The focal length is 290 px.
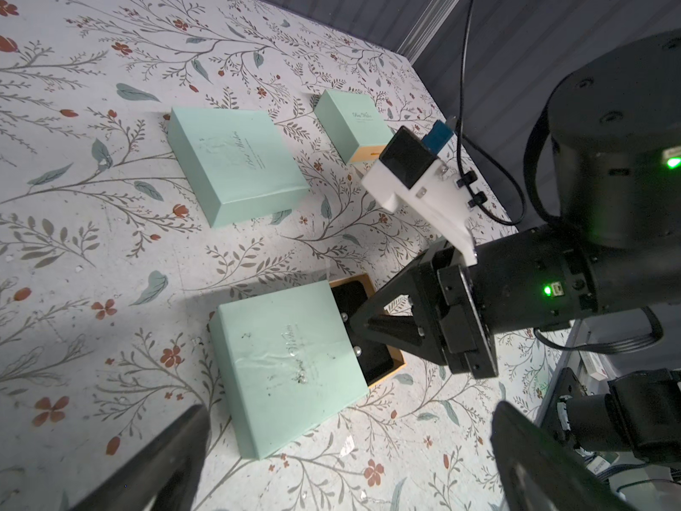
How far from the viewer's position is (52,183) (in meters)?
0.202

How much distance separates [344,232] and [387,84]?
41.6cm

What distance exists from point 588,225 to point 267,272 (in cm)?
22.5

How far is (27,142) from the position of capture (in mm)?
206

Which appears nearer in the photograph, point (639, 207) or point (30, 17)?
point (639, 207)

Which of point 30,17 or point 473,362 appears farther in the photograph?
point 30,17

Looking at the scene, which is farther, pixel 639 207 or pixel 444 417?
pixel 444 417

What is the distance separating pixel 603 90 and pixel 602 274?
0.272 feet

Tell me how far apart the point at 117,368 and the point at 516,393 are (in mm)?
437

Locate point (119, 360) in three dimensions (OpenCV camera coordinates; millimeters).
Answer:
(-136, 61, 181)

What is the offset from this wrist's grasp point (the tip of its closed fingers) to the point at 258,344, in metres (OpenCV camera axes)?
(-0.057, 0.005, 0.097)

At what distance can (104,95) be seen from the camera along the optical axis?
25.2cm

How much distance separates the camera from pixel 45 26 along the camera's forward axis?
9.82 inches

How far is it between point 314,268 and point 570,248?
0.206 m

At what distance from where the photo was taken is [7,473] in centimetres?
14.1

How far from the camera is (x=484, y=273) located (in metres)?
0.168

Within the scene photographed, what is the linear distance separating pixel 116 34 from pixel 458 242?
36.8cm

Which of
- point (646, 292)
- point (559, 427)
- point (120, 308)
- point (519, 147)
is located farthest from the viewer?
point (519, 147)

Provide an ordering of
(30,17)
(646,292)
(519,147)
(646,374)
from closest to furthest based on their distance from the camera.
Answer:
(646,292)
(30,17)
(646,374)
(519,147)

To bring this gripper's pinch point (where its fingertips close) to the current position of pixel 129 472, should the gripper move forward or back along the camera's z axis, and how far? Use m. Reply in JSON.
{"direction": "back", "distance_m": 0.028}

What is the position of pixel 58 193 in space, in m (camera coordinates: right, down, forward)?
(-0.194, -0.040, 0.202)

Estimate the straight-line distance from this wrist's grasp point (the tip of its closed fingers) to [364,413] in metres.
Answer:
0.176

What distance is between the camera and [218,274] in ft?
0.779

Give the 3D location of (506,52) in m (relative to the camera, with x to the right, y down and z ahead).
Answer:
(0.364, -0.416, 0.616)

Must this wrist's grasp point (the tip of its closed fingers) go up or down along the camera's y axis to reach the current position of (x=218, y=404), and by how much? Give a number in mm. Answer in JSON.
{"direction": "down", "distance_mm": 45}

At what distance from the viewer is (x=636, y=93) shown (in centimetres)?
9.4

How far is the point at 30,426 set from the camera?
151 mm
